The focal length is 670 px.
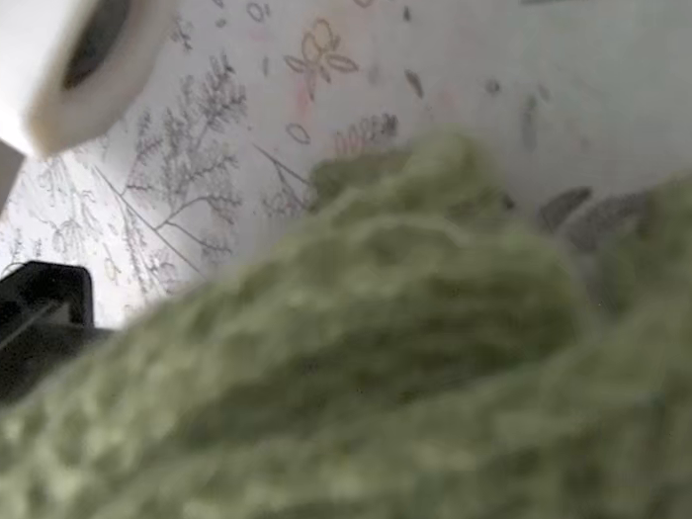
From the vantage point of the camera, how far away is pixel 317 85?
11.9 cm

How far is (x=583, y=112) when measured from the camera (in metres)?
0.082

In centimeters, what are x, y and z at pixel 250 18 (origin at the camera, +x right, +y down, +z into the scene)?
(-1.8, -4.4, 13.0)

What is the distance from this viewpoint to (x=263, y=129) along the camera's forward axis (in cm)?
13.6

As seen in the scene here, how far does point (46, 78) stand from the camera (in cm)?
7.4

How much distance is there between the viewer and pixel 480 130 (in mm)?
95

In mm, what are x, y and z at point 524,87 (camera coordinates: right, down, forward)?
(24, -22, 88)

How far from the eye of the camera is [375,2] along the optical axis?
10.4 cm

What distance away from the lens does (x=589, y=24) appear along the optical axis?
0.079 meters

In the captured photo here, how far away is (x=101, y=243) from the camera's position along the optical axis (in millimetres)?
222

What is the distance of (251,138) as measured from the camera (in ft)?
0.459
